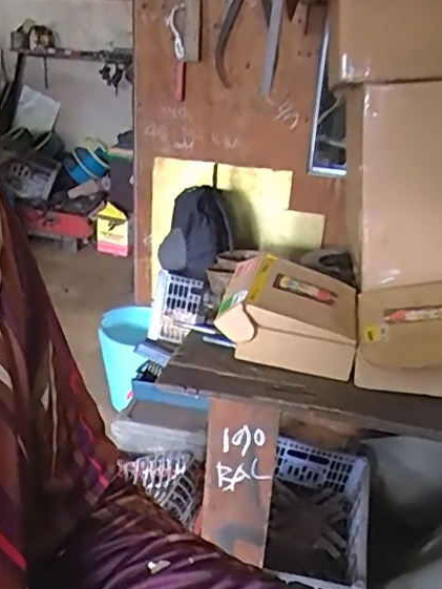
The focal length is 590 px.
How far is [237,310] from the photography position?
1013mm

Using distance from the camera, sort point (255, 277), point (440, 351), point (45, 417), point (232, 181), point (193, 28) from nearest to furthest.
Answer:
point (45, 417) < point (440, 351) < point (255, 277) < point (193, 28) < point (232, 181)

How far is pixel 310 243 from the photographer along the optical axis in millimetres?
1903

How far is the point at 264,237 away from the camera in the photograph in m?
1.992

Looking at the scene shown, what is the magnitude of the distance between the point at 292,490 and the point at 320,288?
713 mm

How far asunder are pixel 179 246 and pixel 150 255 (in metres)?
0.430

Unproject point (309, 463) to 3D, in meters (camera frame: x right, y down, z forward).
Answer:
(0.240, 0.460, 1.584)

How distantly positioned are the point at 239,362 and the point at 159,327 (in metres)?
0.598

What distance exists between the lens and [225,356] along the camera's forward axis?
1.071m

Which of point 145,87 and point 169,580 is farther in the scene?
point 145,87

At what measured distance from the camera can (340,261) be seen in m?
1.523

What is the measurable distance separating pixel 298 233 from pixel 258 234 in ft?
0.468

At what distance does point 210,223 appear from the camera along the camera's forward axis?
1.650 m

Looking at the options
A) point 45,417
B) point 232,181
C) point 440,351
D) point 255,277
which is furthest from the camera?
point 232,181

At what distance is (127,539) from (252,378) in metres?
0.708

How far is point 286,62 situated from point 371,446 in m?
1.115

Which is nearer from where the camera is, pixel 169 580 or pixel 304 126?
pixel 169 580

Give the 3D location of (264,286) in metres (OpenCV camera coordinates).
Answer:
(0.080, -0.015, 1.095)

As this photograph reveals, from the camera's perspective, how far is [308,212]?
6.146ft

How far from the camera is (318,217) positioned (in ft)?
6.151

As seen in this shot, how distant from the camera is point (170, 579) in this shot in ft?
0.906

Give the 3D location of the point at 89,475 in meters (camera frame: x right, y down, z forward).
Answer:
(-0.070, 0.096, 0.309)

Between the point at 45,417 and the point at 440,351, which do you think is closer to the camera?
the point at 45,417
